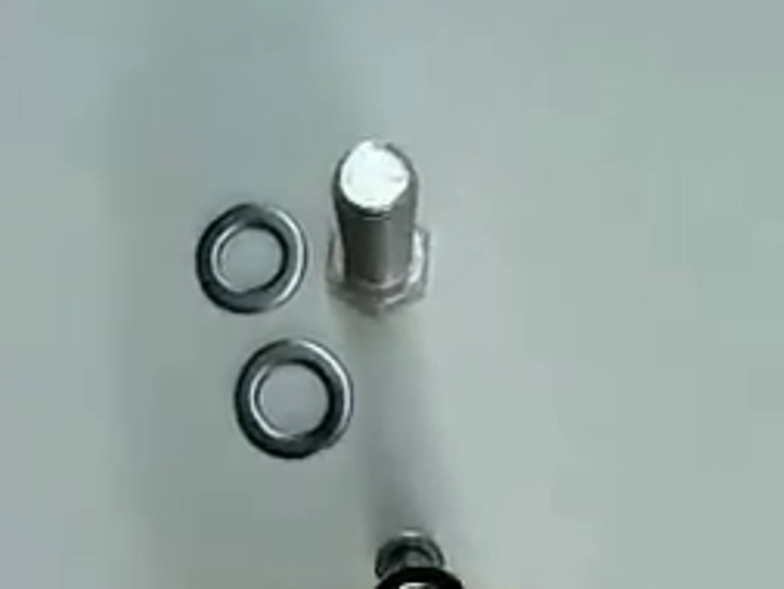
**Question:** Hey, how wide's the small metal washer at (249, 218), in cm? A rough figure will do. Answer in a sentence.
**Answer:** I'd estimate 4 cm.

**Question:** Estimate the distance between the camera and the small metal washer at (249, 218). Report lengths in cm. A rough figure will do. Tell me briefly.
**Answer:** 21 cm.

